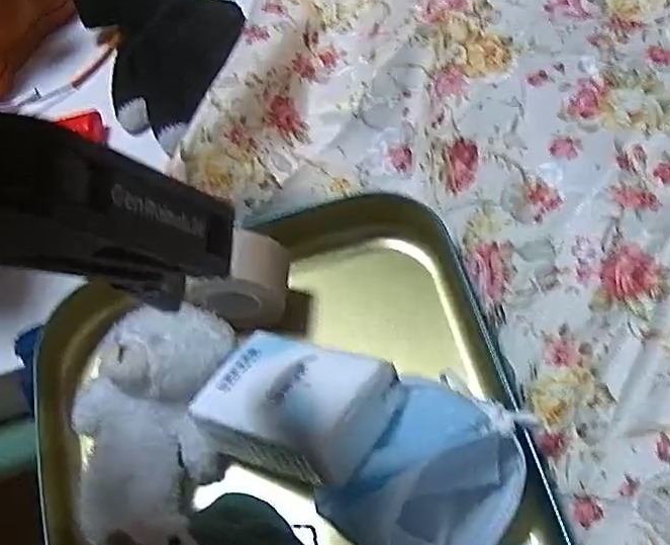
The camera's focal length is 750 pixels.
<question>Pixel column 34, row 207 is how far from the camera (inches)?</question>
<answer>Around 5.3 in.</answer>
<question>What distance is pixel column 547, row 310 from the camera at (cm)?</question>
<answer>About 27.8 cm.</answer>
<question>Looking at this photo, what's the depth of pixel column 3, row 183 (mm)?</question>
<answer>The camera is 131 mm from pixel column 3, row 183.</answer>
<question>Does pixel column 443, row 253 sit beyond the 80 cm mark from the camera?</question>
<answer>no</answer>
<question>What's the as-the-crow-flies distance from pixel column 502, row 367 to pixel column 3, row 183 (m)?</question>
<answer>roughly 0.205 m</answer>
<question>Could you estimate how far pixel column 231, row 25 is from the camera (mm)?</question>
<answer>That's 466 mm.</answer>
